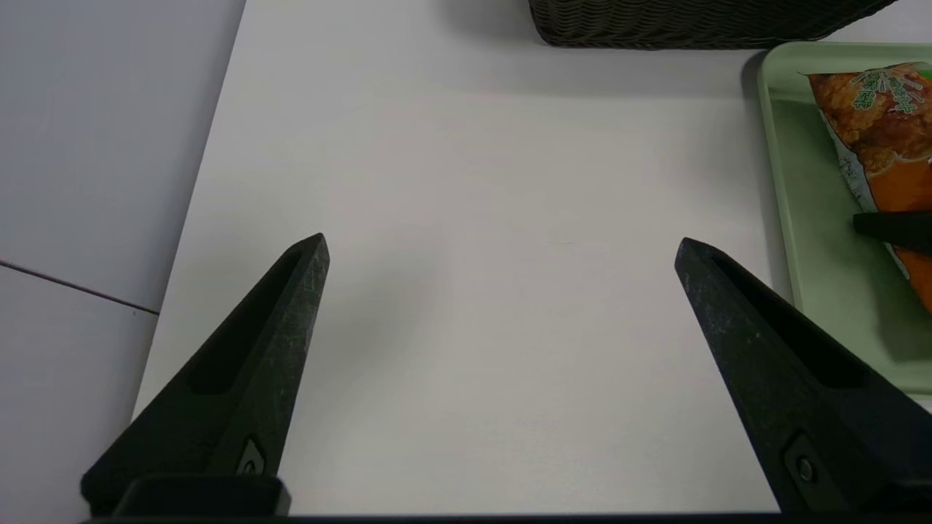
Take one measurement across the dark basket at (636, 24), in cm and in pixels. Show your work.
Physical span ≈ 23.0 cm
Edges: (535, 24), (847, 24)
Apparent span = 847 - 535 = 312 px
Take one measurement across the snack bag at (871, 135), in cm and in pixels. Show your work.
Physical span ≈ 9.5 cm
Edges: (869, 70), (875, 211)
Apparent span = sqrt((875 - 869)^2 + (211 - 70)^2) = 141 px
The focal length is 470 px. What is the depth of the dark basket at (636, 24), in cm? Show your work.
Distance = focal length * physical span / apparent span = 470 * 23.0 / 312 = 34.6 cm
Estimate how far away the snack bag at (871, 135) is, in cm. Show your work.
Distance = focal length * physical span / apparent span = 470 * 9.5 / 141 = 31.7 cm
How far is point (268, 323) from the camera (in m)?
0.09
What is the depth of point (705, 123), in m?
0.36
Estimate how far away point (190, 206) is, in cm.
34.9
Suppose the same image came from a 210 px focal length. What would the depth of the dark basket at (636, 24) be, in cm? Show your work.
Distance = focal length * physical span / apparent span = 210 * 23.0 / 312 = 15.5 cm
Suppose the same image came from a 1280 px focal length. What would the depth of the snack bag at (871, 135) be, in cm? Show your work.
Distance = focal length * physical span / apparent span = 1280 * 9.5 / 141 = 86.2 cm
